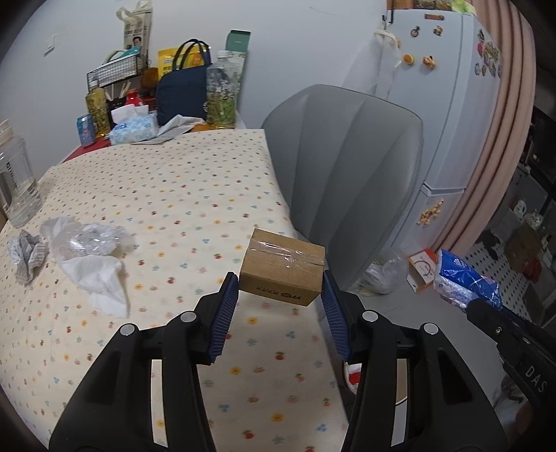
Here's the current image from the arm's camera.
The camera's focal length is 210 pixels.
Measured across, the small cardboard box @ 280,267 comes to 4 centimeters.
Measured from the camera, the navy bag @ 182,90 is 51 centimeters away.
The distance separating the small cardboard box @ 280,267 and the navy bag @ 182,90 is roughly 65 centimeters.
